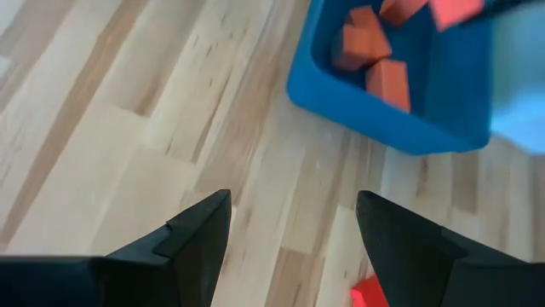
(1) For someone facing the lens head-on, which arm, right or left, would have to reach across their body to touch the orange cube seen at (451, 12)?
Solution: right
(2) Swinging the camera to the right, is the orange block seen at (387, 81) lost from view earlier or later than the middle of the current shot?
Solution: later
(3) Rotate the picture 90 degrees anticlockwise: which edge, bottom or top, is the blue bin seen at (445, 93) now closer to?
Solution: top
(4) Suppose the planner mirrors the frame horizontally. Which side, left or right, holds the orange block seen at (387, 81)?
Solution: left
